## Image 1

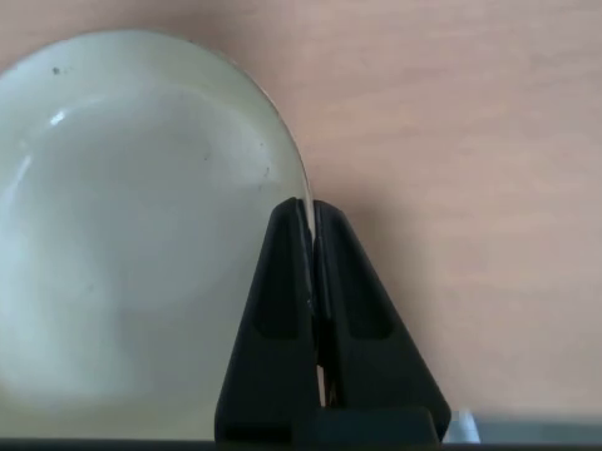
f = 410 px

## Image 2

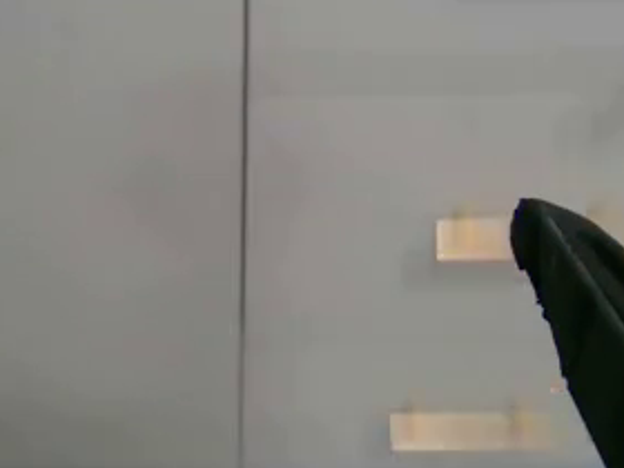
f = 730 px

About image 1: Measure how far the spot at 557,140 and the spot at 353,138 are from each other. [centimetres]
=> Roughly 7.7 cm.
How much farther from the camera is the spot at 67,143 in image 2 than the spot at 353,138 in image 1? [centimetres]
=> 26.8 cm.
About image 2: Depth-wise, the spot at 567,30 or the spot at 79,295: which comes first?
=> The spot at 567,30.
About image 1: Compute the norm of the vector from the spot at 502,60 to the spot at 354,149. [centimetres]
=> Roughly 7.1 cm.
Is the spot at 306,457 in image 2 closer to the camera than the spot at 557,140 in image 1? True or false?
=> False.
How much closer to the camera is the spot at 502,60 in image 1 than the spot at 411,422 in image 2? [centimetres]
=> 48.1 cm.
